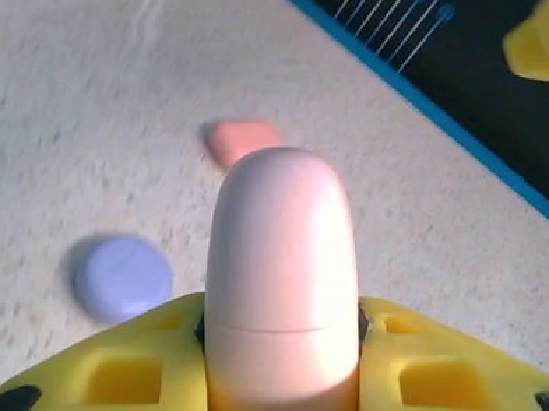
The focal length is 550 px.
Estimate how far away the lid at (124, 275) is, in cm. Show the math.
Real span ≈ 4.7 cm
Edge pixels: (79, 299), (164, 256)
Span in pixels = √((164 - 79)² + (299 - 256)²) = 95 px
Distance = focal length · real span / span in pixels = 550 · 4.7 / 95 = 27.2 cm
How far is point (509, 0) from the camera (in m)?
0.61
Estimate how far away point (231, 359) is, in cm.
6.6
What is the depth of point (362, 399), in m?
0.07
